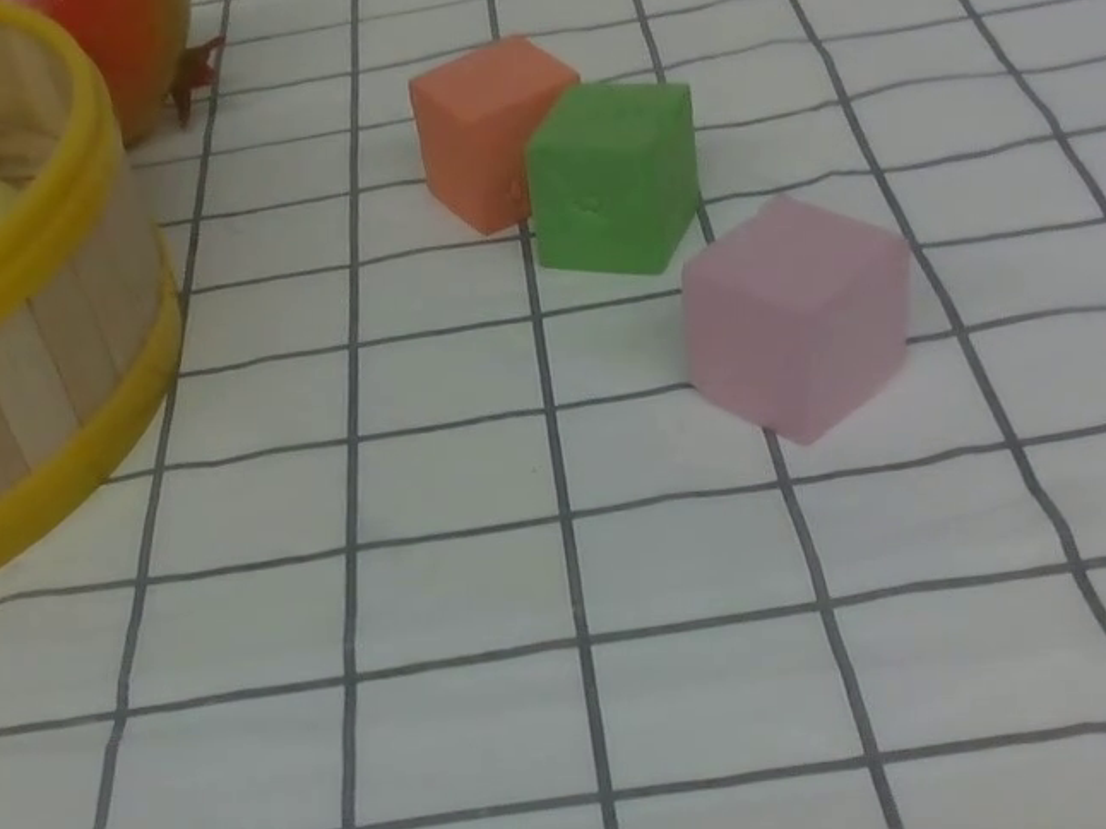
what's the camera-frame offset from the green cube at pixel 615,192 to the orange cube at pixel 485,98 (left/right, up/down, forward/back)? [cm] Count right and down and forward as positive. -3.2, -2.8, 1.6
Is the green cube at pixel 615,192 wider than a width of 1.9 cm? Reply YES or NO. YES
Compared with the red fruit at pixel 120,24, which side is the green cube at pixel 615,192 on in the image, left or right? right
